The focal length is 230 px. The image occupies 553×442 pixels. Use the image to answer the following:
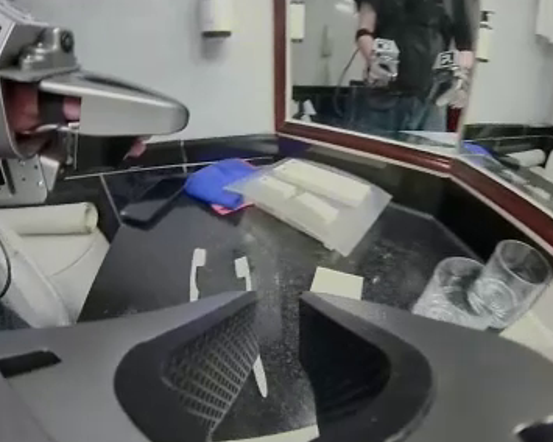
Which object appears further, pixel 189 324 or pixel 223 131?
pixel 223 131

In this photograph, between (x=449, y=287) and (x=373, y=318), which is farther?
(x=449, y=287)

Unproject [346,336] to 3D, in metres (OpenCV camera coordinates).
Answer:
(0.024, 0.041, 0.080)

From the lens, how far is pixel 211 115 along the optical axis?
49.4cm

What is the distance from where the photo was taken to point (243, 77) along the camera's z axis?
0.449 metres

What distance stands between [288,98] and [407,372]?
20.71 inches

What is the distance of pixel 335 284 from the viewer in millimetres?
310

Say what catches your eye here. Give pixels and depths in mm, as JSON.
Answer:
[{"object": "toothbrush", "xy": [257, 375], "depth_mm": 236}]

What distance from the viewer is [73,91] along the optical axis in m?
0.107

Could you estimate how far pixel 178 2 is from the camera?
32.4 centimetres

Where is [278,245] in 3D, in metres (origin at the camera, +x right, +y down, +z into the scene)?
(0.002, 0.039, 0.386)

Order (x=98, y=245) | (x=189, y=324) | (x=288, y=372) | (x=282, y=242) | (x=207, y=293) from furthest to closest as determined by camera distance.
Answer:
(x=98, y=245), (x=282, y=242), (x=207, y=293), (x=288, y=372), (x=189, y=324)

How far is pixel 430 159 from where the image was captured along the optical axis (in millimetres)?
362

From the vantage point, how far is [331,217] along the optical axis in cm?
35.7

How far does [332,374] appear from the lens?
0.089 metres

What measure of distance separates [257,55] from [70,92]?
0.431 metres

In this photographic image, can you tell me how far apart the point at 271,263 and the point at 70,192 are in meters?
0.608

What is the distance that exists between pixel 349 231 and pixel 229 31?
417 millimetres
